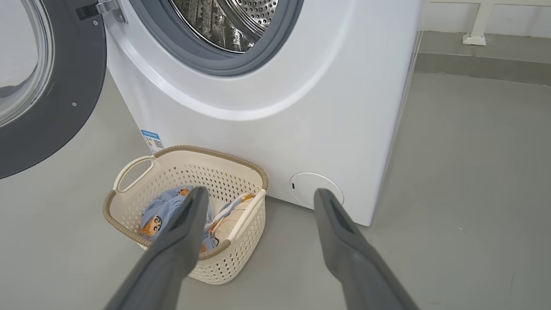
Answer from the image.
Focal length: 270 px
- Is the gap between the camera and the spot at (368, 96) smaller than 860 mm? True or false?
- True
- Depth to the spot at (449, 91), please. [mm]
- Maybe 908 mm.
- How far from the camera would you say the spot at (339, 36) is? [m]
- 0.337 m, roughly.
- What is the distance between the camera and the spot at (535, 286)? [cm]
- It's about 44.9 cm away.
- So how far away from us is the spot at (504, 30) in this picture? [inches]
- I'd say 39.9 in.
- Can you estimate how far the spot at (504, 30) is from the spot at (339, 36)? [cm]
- 106.1 cm
